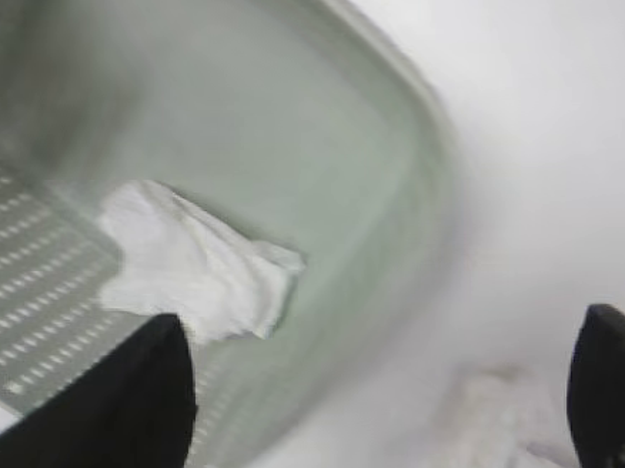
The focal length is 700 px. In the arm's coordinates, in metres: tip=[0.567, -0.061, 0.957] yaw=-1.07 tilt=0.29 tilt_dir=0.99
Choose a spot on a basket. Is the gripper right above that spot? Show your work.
Basket: pixel (404, 149)
Going straight down, the gripper lands at: (434, 214)
Error right in the image ≈ -0.013 m
Error up in the image ≈ 0.026 m
Image right, in the arm's axes = (cos(yaw), sin(yaw)) = (cos(-1.07), sin(-1.07)) = (0.480, -0.877)
Image up, in the arm's axes = (-sin(yaw), cos(yaw)) = (0.877, 0.480)
Move = error right × image right + error up × image up = -0.013 × (0.480, -0.877) + 0.026 × (0.877, 0.480) = (0.017, 0.024) m
Goal = tip + move = (0.567, -0.061) + (0.017, 0.024) = (0.584, -0.037) m
Distance to move = √(0.017² + 0.024²) = 0.029 m
Lined up (within 0.02 m)? 0.029 ≥ 0.02, so no
